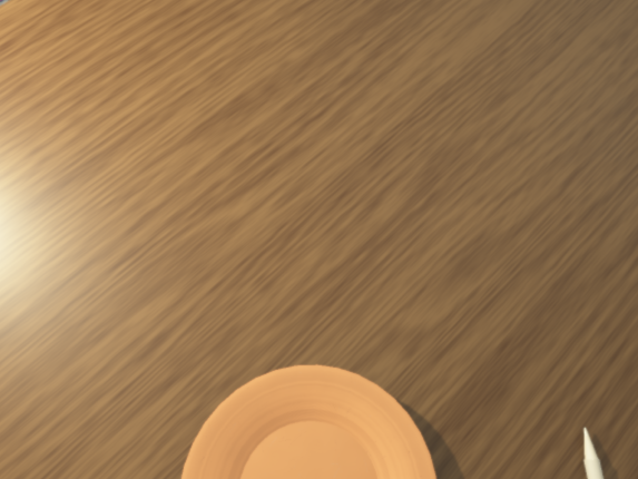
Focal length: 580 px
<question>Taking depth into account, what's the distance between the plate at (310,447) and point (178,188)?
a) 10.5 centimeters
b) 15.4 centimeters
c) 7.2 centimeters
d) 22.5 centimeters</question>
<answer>d)</answer>
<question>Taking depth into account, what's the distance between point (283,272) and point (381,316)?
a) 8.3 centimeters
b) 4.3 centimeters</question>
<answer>a)</answer>
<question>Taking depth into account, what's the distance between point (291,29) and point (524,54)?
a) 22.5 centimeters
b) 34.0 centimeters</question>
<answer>a)</answer>
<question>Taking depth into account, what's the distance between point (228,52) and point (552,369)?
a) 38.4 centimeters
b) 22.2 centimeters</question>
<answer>a)</answer>
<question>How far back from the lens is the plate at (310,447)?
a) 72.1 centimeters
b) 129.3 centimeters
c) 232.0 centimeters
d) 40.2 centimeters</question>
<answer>d)</answer>
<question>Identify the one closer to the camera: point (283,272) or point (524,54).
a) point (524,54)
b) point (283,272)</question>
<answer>b)</answer>
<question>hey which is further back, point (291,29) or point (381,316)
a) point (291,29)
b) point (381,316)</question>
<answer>a)</answer>
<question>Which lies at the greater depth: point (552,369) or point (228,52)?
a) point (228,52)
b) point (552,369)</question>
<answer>a)</answer>
